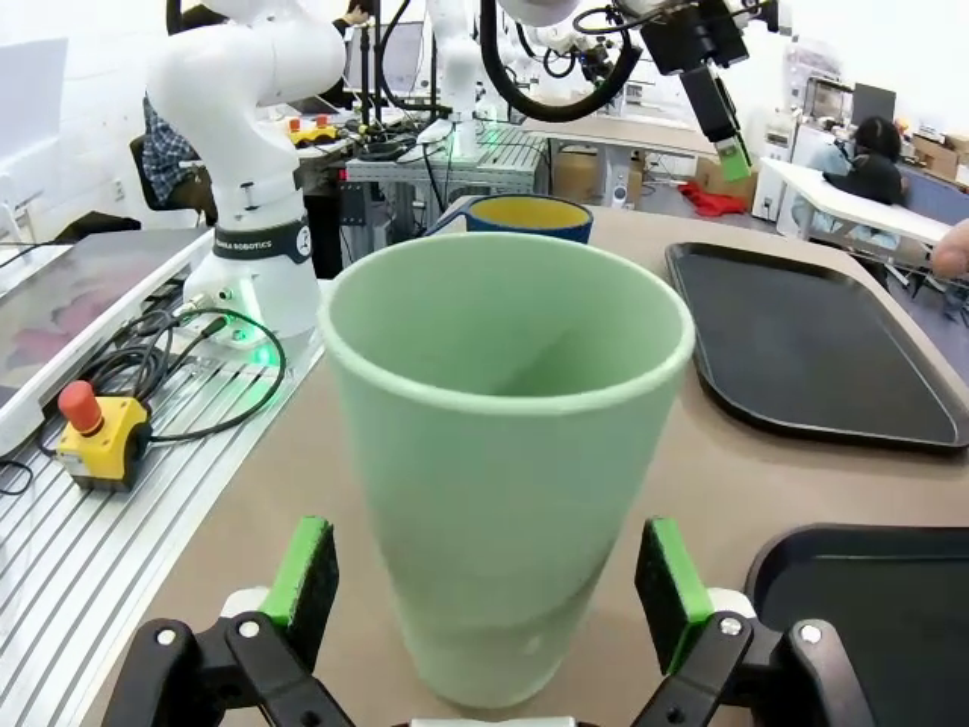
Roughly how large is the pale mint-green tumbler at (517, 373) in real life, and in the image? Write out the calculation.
True span ~ 12.0 cm
Endpoints: (482, 234), (581, 617)
Span in the image = sqrt((581 - 482)**2 + (617 - 234)**2) = 396 px
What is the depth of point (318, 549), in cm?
11.6
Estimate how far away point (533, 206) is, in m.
0.341
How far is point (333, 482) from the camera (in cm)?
29.4
